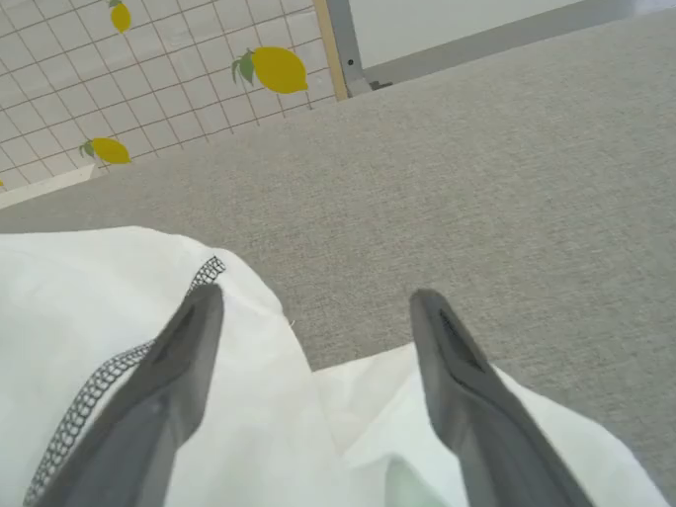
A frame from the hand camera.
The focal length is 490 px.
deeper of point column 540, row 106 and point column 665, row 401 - point column 540, row 106
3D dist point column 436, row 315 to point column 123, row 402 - 0.060m
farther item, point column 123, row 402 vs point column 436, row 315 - point column 436, row 315
